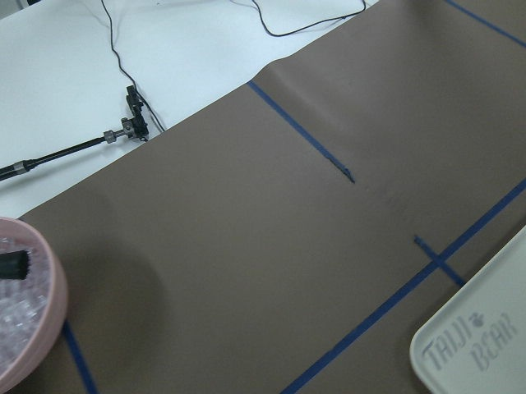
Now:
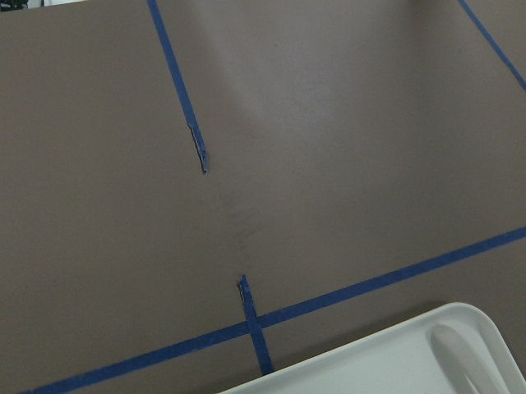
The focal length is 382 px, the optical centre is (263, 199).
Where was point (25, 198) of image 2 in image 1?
[254, 239]
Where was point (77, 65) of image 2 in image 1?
[233, 146]
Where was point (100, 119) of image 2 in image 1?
[269, 174]
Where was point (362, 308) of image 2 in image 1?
[499, 226]
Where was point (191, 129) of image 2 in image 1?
[329, 158]
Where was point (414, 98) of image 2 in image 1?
[458, 84]
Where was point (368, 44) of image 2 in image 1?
[408, 60]
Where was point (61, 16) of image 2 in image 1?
[202, 119]
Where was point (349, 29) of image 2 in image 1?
[390, 55]
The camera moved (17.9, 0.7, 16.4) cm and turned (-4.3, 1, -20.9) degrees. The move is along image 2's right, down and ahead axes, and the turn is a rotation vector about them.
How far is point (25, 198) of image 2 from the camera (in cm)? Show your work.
Same point in image 1: (254, 239)
Lens distortion: small
Corrected for the turn = (254, 239) rotated by (4.3, -1, 20.9) degrees = (239, 204)
Shift in x = 239 − 25 = 214 px
Pixels from centre = 239 − 263 = -24 px
Depth = (focal length × move right − pixels from centre × move ahead) / shift = (382 × 17.9 − (-24) × 16.4) / 214 = (6837.8 − (-393.6)) / 214 = 7231.4 / 214 = 33.8 cm
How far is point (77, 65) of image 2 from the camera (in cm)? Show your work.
Same point in image 1: (233, 146)
Lens distortion: small
Corrected for the turn = (233, 146) rotated by (4.3, -1, 20.9) degrees = (252, 108)
Shift in x = 252 − 77 = 175 px
Pixels from centre = 252 − 263 = -11 px
Depth = (focal length × move right − pixels from centre × move ahead) / shift = (382 × 17.9 − (-11) × 16.4) / 175 = (6837.8 − (-180.4)) / 175 = 7018.2 / 175 = 40.1 cm
